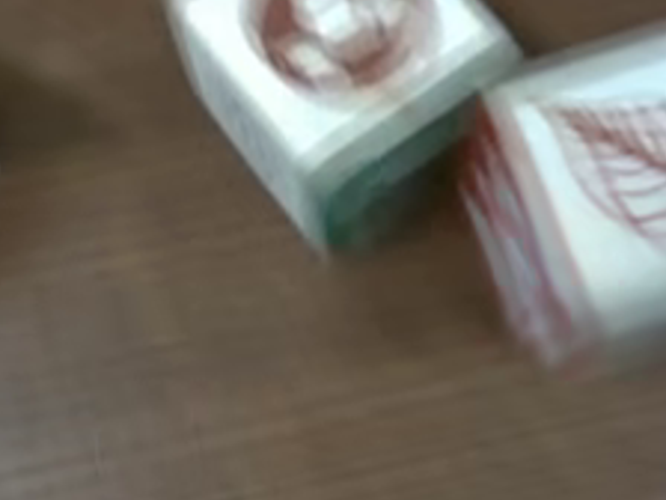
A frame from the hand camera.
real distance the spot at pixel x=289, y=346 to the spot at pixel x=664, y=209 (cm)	5
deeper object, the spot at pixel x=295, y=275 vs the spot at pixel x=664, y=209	spot at pixel x=295, y=275
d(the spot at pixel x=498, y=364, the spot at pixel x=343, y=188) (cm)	4
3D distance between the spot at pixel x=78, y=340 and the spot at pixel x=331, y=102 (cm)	5
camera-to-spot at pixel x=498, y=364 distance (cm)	14
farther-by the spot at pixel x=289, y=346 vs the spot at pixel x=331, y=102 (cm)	2
